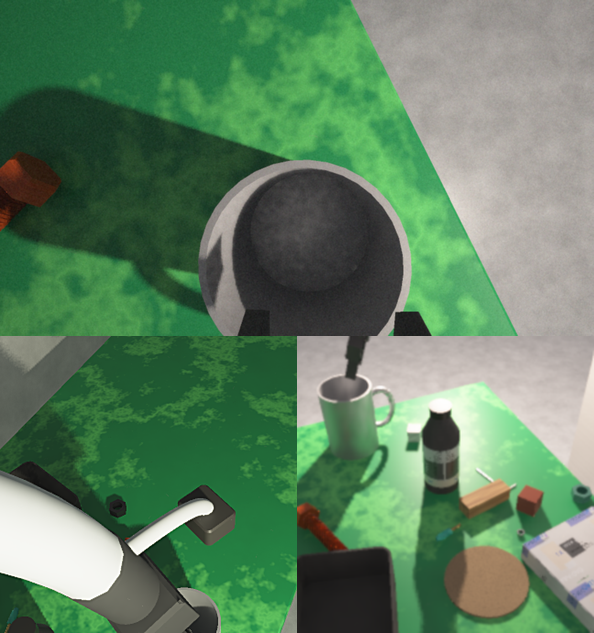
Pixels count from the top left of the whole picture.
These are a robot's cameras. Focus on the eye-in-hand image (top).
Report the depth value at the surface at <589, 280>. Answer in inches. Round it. 34
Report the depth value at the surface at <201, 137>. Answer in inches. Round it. 11
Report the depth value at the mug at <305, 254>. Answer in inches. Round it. 10
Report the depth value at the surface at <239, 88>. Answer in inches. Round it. 11
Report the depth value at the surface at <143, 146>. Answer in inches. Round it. 11
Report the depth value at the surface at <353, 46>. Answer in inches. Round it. 11
